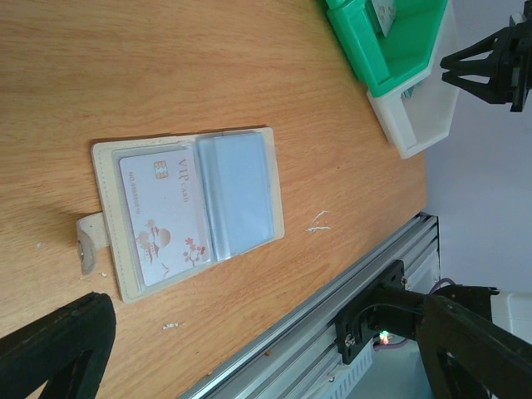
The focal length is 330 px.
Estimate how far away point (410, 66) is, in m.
0.380
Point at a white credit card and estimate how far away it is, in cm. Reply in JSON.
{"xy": [161, 184], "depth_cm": 21.9}
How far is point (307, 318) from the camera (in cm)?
36.0
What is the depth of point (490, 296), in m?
0.358
